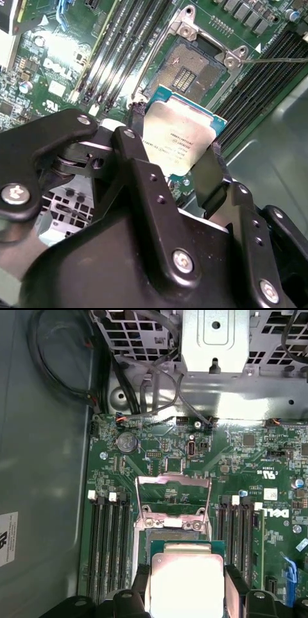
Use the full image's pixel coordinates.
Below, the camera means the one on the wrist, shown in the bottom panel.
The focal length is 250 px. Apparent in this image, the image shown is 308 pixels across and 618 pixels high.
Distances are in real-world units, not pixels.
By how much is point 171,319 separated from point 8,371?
0.411 ft

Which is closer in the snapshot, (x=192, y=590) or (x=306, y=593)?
(x=192, y=590)

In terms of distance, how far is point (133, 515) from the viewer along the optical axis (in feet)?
0.831

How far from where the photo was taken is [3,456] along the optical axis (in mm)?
147

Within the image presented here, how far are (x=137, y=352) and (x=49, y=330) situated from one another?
0.105 meters

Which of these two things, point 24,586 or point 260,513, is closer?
point 24,586

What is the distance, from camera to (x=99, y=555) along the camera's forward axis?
0.250 metres

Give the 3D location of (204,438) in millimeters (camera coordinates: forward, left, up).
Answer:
(255, -51, 26)

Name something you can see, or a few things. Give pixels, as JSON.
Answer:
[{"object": "cpu cover", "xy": [171, 481]}]

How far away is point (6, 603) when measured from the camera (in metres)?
0.157

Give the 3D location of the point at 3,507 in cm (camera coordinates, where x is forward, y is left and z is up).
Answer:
(15.0, 8.5, -2.5)

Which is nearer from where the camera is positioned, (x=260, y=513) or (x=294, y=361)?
(x=260, y=513)

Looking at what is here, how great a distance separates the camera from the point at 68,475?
0.757 ft

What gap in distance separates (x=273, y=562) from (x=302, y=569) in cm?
2.8

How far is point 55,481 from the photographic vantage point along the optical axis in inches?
8.22

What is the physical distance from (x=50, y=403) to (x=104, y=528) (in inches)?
4.99

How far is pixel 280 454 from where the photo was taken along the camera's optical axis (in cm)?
23.8

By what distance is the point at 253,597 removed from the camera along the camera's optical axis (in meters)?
0.097
